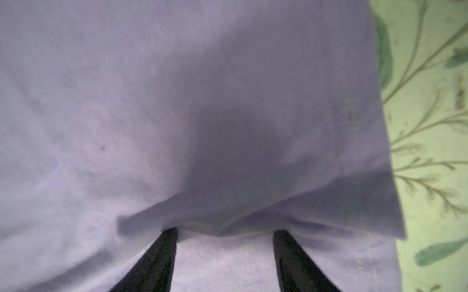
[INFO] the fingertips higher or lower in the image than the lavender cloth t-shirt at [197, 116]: Lower
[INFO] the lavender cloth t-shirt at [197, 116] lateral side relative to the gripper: Left
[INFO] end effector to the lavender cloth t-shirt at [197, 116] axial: 1.7 cm
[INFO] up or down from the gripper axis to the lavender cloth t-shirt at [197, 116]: Up
